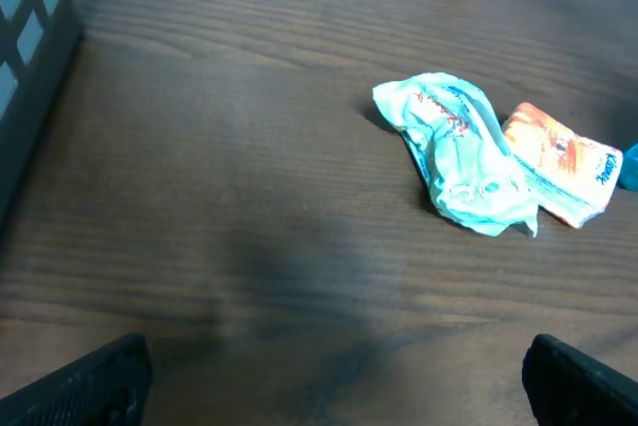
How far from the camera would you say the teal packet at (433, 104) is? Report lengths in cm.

Roughly 22.6 cm from the viewpoint.

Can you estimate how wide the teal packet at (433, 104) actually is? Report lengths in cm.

The teal packet at (433, 104): about 4.9 cm.

